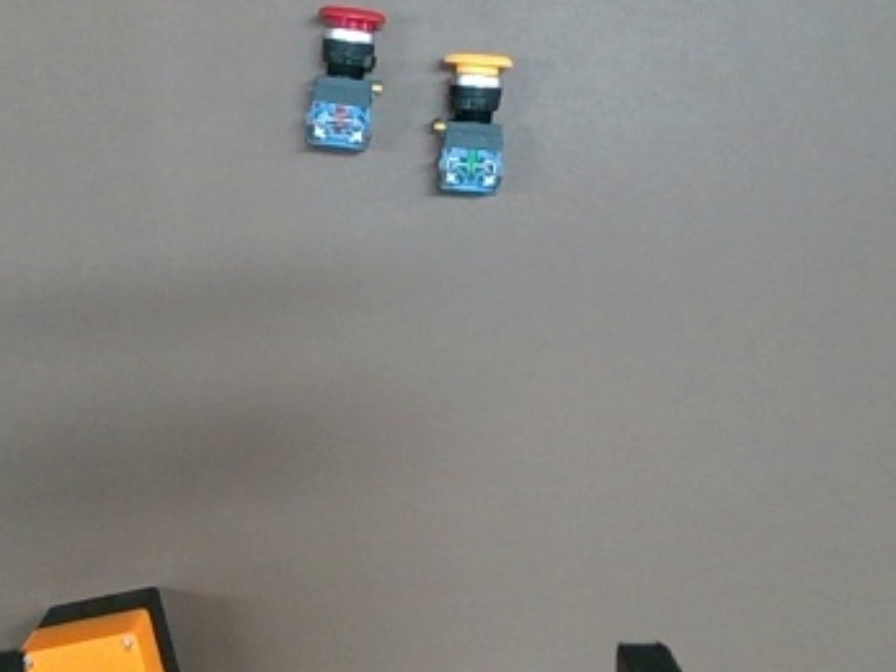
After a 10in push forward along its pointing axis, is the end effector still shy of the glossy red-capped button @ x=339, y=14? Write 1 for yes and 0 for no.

1

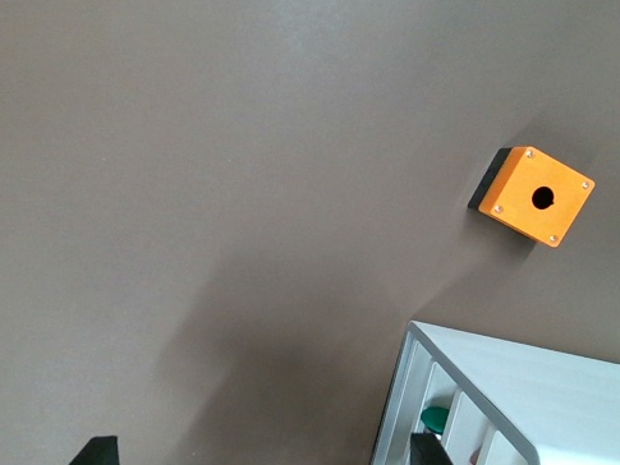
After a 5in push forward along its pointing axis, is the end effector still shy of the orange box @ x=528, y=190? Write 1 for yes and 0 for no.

1

